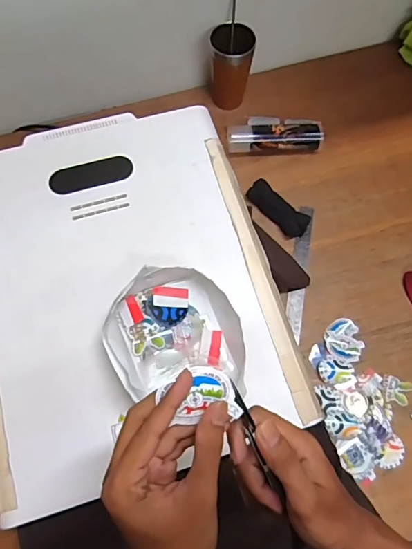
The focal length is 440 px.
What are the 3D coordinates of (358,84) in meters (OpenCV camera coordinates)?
(0.333, -0.417, 0.955)

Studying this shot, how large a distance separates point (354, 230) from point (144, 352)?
48.1 centimetres

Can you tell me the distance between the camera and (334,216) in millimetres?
823

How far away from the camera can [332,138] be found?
0.895 metres

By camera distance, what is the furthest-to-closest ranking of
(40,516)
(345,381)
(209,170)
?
(345,381) → (209,170) → (40,516)

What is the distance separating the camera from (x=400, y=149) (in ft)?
2.858

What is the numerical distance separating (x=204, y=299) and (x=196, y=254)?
67 millimetres

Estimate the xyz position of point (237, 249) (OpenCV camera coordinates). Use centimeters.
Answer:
(4.4, -3.4, 60.9)

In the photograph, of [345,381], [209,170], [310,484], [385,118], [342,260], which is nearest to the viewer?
[310,484]

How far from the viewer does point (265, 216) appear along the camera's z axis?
812mm

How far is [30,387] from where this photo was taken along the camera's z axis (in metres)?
0.543

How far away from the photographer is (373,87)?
0.952 m

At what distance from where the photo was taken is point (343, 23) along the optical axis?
913 mm

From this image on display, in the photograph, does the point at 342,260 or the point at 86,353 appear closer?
the point at 86,353

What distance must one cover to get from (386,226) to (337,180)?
128mm

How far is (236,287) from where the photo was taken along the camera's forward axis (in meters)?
0.595

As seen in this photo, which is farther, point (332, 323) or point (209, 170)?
point (332, 323)

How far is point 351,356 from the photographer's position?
2.403 ft

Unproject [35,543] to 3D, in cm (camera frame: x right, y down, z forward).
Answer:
(-21.8, 34.5, 56.0)

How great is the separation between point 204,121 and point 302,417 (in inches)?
17.92

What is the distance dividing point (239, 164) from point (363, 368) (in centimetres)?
43.6

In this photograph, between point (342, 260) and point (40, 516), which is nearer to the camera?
point (40, 516)

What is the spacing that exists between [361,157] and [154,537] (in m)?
0.787
